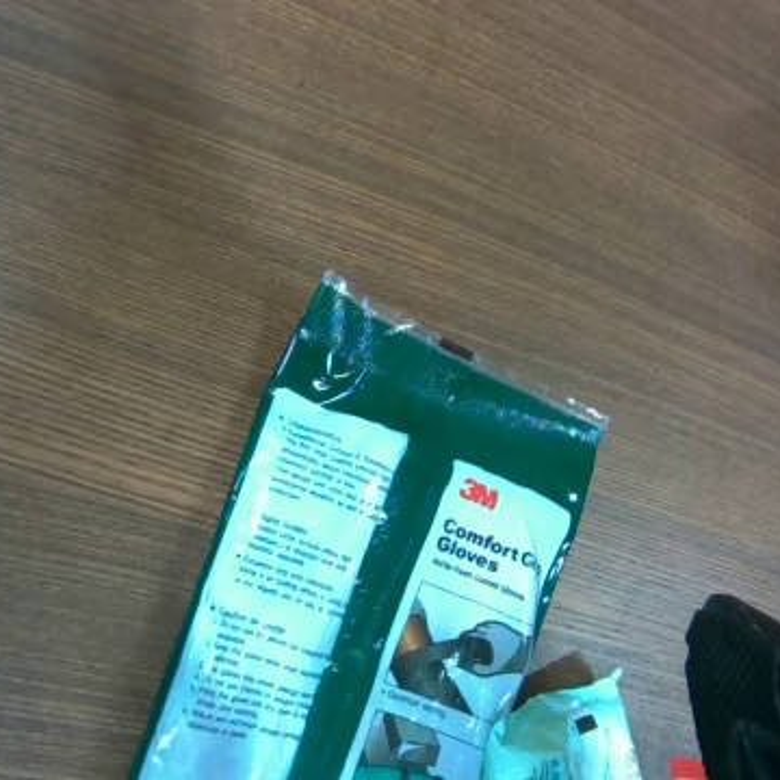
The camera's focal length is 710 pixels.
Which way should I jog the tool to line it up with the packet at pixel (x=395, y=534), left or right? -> right
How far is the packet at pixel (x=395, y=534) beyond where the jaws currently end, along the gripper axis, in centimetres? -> 13.3
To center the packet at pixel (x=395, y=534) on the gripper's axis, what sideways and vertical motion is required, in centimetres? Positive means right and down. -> (2.7, 8.4)
